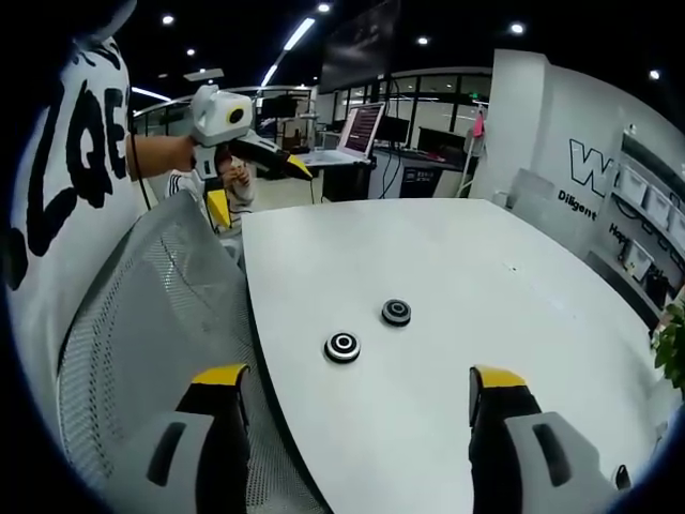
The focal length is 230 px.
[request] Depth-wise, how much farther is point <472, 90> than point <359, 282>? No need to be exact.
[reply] about 2074 mm
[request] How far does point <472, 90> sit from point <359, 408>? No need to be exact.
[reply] about 4184 mm
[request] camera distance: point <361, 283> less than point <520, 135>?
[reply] yes
